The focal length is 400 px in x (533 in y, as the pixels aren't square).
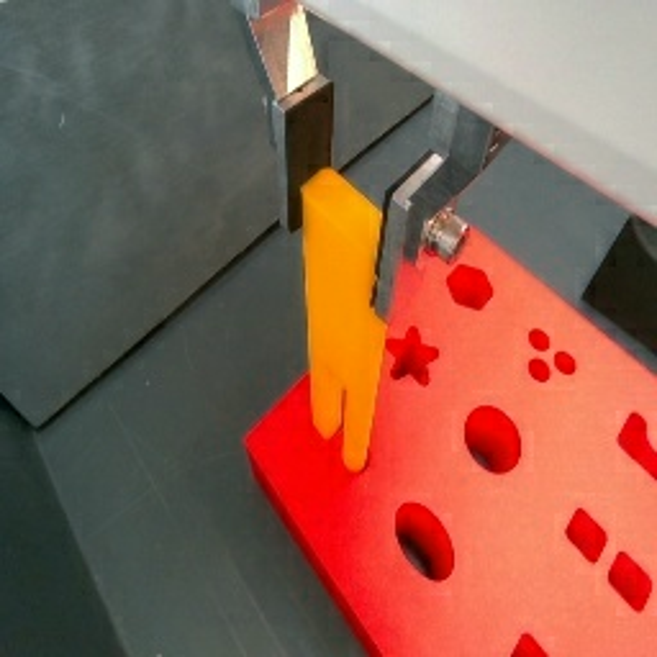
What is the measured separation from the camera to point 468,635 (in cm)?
20.7

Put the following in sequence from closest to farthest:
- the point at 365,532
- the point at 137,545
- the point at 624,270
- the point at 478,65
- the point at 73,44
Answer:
the point at 478,65, the point at 365,532, the point at 137,545, the point at 73,44, the point at 624,270

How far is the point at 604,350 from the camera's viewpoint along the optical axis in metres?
0.284

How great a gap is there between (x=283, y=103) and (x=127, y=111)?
10.37 inches

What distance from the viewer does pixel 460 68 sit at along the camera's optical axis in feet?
0.230

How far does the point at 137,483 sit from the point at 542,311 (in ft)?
1.042

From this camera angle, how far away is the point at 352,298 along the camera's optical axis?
0.154m

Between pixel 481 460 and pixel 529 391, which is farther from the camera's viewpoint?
pixel 481 460

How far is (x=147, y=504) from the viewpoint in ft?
0.951

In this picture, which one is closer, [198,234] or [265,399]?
[265,399]

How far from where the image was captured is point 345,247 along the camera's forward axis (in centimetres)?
14.3

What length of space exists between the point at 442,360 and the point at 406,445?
56 mm

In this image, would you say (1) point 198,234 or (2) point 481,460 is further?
(1) point 198,234

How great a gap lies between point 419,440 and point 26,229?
30.8 cm

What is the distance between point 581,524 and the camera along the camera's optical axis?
240 mm

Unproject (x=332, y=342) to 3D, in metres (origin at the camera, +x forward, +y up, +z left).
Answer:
(0.184, -0.004, -0.005)

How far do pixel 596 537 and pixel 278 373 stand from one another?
0.232 metres

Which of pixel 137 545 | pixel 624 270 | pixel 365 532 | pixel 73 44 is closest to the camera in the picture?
pixel 365 532

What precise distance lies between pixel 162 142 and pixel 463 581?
1.102ft

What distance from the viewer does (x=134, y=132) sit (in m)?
0.333

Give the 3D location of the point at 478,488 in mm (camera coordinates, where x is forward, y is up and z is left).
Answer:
(241, -71, -95)

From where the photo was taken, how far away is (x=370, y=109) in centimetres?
46.1

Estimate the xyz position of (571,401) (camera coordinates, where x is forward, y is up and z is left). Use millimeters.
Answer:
(266, -35, -167)
